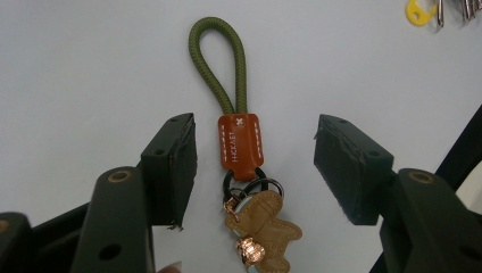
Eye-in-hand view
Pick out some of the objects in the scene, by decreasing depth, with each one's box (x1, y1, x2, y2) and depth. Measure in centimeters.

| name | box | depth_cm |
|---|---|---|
| yellow plastic key cap | [406, 0, 438, 26] | 19.2 |
| green rope keychain | [189, 17, 302, 273] | 14.4 |

